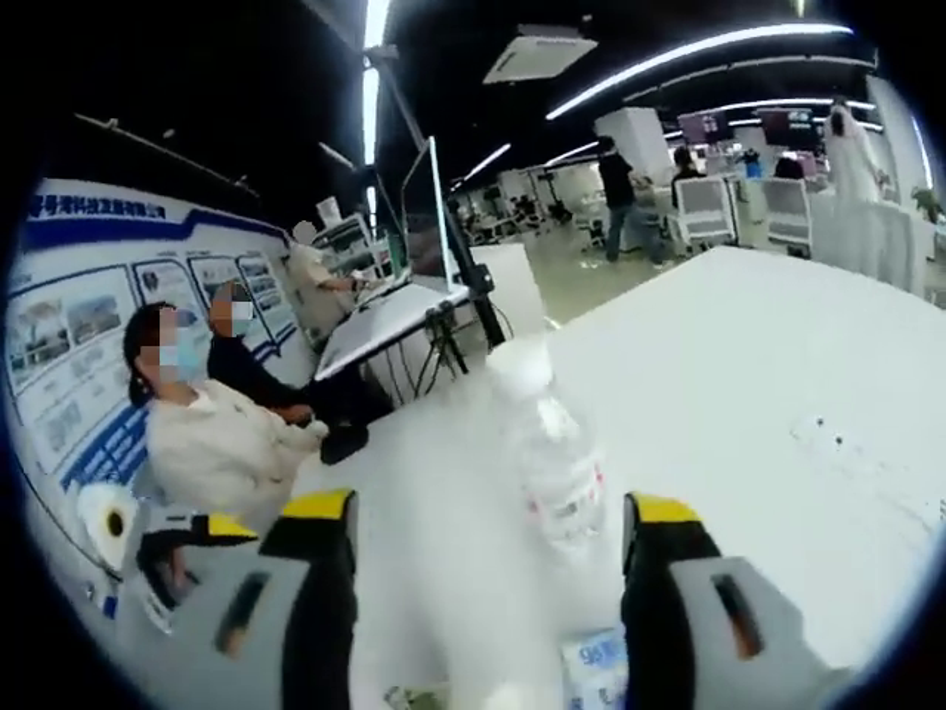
Input: Set the gripper width for the white bottle cap at pixel [521, 370]: how wide is it, in centimetres? Digits only.
Output: 3.0
